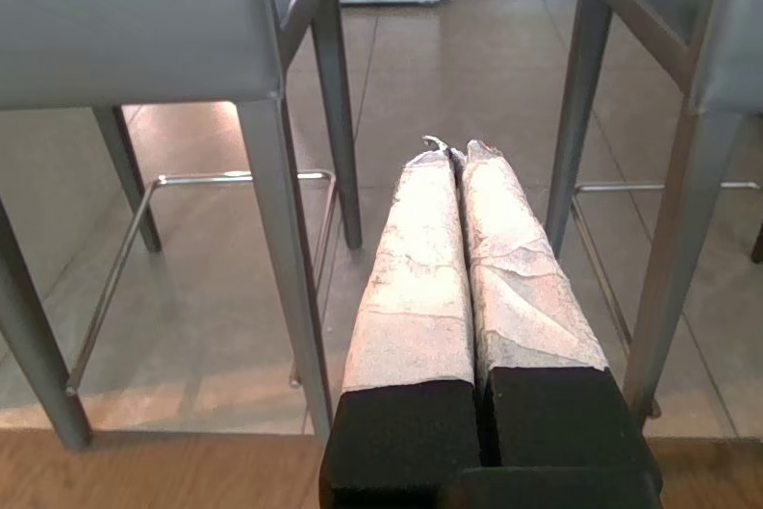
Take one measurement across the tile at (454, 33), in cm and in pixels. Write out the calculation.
Real span: about 59.9 cm
Opposite edges: (377, 35), (555, 31)
Span in pixels = sqrt((555 - 377)^2 + (35 - 31)^2) = 178 px
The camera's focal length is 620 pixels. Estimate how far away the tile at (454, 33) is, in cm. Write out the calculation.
Depth = focal length * real span / span in pixels = 620 * 59.9 / 178 = 208.6 cm
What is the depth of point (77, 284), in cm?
115.0
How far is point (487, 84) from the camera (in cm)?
178.7
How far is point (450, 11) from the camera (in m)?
2.27
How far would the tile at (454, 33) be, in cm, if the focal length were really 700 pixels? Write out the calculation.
Depth = focal length * real span / span in pixels = 700 * 59.9 / 178 = 235.6 cm
